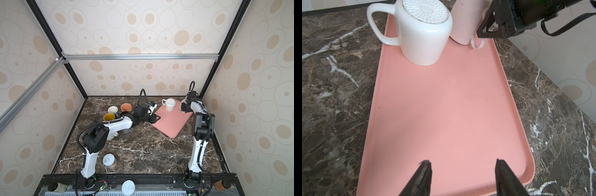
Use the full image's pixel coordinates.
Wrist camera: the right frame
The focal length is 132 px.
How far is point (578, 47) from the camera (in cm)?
40.1
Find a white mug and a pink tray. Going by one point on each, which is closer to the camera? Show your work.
White mug: pixel (423, 34), depth ≈ 20.0 cm
Pink tray: pixel (450, 107), depth ≈ 24.5 cm
Compare the depths: 20.0 < 24.5
Closer to the camera: white mug
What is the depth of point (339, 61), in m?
0.214
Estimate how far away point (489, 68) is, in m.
0.334
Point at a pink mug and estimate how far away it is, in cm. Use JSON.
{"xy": [466, 15], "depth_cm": 27.6}
